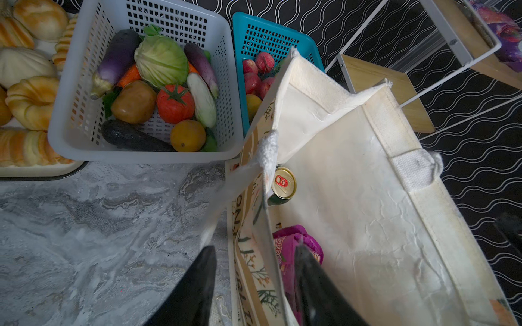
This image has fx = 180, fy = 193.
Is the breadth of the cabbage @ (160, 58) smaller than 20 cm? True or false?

True

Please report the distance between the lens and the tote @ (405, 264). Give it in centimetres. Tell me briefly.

That's 23.2 cm.

